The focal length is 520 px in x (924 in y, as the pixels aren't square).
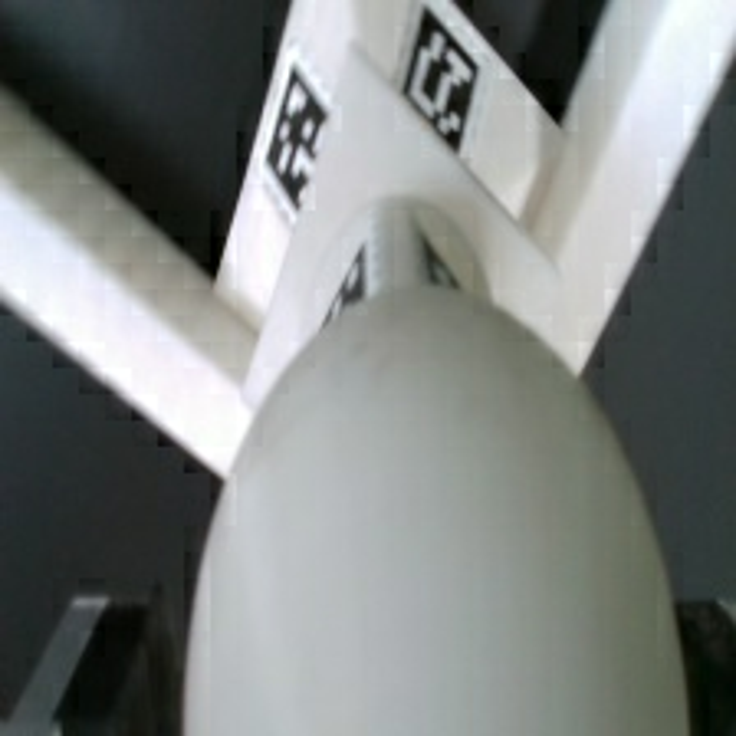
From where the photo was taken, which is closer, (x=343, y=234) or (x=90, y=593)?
(x=343, y=234)

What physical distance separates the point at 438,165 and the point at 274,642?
0.08m

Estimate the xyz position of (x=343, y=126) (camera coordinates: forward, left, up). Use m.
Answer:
(0.114, 0.007, 0.029)

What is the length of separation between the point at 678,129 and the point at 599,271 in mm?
30

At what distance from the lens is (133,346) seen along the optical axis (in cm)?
16.1

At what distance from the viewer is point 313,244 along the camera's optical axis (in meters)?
0.12

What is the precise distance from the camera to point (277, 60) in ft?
0.54

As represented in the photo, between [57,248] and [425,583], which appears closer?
[425,583]

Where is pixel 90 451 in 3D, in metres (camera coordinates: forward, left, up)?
(0.204, 0.111, -0.020)

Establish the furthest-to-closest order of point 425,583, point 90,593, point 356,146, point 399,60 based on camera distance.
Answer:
point 90,593, point 399,60, point 356,146, point 425,583

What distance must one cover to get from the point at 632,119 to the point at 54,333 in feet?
0.57

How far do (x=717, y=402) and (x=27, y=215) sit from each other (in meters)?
0.24

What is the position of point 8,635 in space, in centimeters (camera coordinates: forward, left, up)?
(22.5, 15.9, -6.7)

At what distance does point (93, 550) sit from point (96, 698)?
0.17 metres

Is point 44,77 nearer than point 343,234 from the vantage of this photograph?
No

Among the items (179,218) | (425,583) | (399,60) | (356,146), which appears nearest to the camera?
(425,583)

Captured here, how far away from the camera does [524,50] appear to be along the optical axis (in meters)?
0.17

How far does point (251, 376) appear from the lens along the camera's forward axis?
129mm

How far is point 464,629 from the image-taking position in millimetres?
49

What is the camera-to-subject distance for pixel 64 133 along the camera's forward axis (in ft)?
0.57

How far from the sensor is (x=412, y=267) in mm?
76

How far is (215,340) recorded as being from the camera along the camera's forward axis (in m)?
0.17

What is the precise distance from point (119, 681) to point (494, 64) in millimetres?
140
